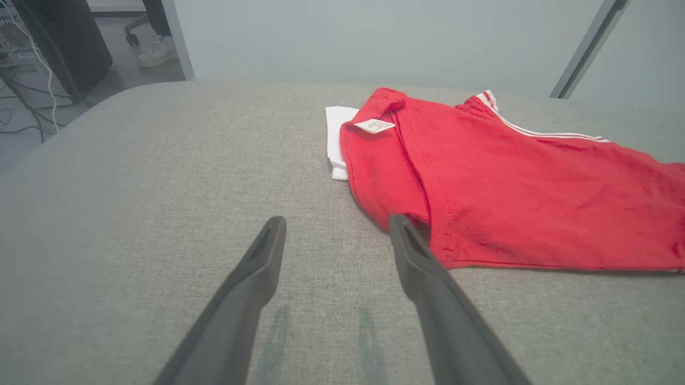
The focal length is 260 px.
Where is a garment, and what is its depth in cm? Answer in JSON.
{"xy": [531, 199], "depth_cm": 19.8}
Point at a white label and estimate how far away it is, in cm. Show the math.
Position in the image: (374, 126)
Opposite edges: (356, 126), (394, 126)
Apparent size = 394 - 356 = 38 px
Actual size ≈ 3.6 cm
Distance = focal length · actual size / apparent size = 260 · 3.6 / 38 = 24.6 cm
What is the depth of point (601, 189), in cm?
20.7
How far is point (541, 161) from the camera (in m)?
0.227
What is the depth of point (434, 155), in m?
0.225
